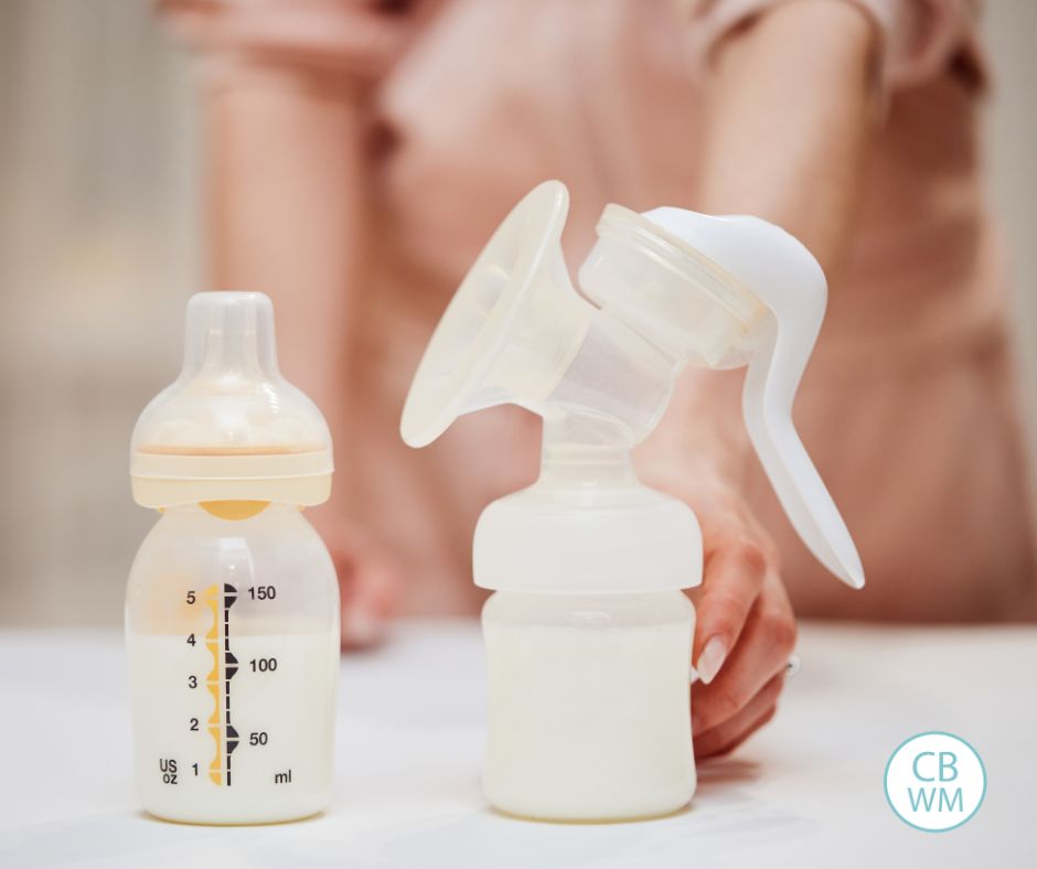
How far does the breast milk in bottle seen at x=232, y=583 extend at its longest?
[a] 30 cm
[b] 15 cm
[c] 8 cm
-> b
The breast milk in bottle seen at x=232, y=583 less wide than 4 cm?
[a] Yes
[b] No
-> b
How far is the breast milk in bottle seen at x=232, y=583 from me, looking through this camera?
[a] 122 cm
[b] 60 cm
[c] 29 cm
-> b
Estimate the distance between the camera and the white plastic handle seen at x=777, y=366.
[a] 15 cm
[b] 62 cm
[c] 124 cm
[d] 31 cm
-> b
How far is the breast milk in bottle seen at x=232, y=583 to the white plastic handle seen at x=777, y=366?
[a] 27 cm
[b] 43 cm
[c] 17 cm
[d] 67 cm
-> c
